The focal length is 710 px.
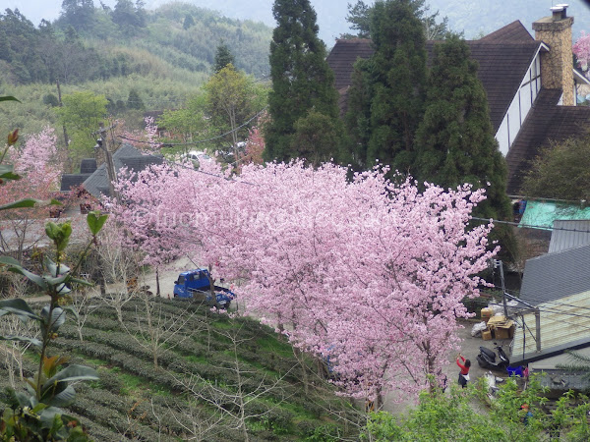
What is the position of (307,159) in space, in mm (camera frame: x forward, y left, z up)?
(27578, -476, 2380)

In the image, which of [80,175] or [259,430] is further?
[80,175]

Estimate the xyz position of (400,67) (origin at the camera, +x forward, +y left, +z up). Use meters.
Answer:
(24.61, -3.65, 5.32)

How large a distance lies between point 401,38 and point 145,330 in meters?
13.5

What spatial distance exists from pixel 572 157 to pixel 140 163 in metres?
21.8

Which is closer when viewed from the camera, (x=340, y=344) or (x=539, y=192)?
(x=340, y=344)

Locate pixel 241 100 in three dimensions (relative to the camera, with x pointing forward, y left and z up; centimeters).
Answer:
(4522, 340, 765)

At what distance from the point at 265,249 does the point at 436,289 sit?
17.3 ft

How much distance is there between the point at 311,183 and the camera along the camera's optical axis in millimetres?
21156

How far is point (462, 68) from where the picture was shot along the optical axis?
2280 cm

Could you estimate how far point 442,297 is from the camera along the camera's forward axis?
47.4 ft

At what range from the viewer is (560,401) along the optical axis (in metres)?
8.62

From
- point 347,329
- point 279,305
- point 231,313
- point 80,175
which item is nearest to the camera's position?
point 347,329

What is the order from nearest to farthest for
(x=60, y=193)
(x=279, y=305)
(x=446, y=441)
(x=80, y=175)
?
(x=446, y=441) < (x=279, y=305) < (x=60, y=193) < (x=80, y=175)

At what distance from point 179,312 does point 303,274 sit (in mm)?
5783

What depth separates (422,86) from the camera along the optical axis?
981 inches

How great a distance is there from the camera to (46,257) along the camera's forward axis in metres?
2.88

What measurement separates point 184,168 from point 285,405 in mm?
10901

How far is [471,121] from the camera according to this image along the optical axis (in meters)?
22.8

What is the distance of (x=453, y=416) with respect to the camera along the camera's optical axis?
29.3 feet

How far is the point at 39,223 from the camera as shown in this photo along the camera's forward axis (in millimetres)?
26703

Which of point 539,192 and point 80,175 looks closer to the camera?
point 539,192

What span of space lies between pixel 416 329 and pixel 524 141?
59.8 ft
